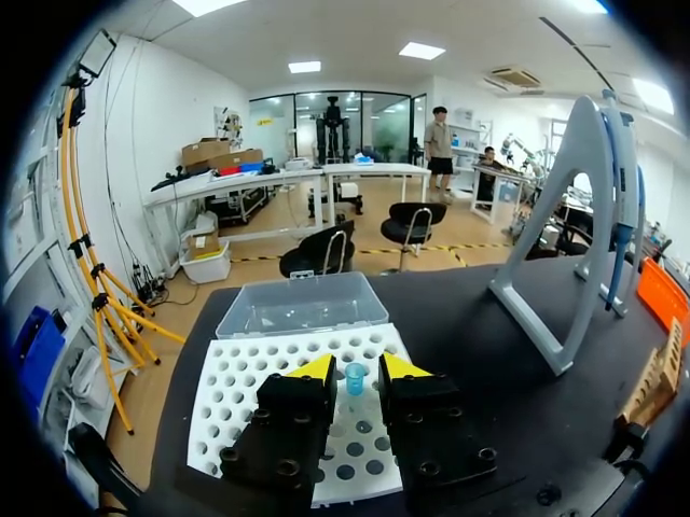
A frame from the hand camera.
A straight line from the surface at x=473, y=415 to the tip tray at x=232, y=399 would be 0.18 m long.
The tip tray at x=232, y=399 has a depth from the camera of 0.10 m.
Seen from the camera, the surface at x=437, y=382 lies at a depth of 0.09 m.
The range from the camera to the surface at x=175, y=341 is 1.04 m.
The camera sees the surface at x=377, y=436 at a depth of 0.09 m.
